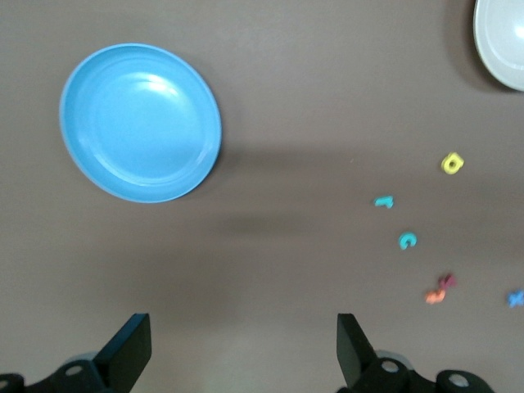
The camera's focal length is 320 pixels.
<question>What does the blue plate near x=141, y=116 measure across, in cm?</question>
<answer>About 19.8 cm</answer>
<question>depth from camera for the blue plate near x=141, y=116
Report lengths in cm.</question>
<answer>About 41.2 cm</answer>
